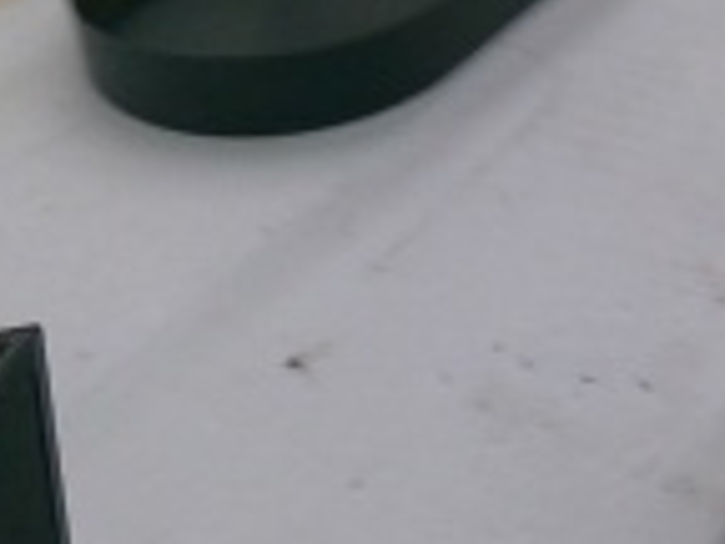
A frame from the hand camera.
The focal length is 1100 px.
In this image, the depth of the spot at (113, 496) is roughly 26.2 centimeters.
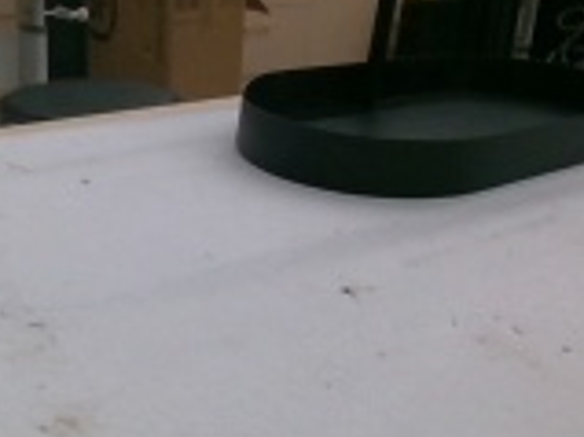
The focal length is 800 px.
In this image, the depth of the spot at (148, 16) is roughly 230.0 centimeters.
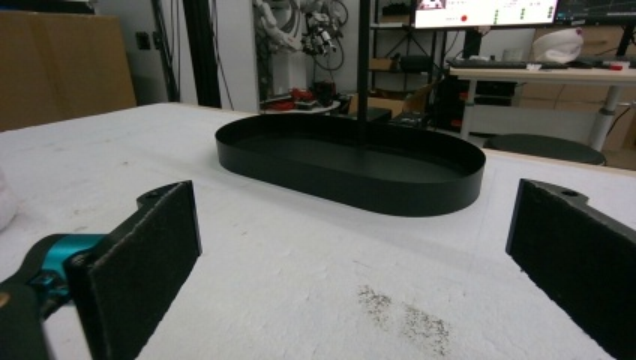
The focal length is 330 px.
In this image, the depth of the spot at (413, 83) is roughly 303.8 centimeters.
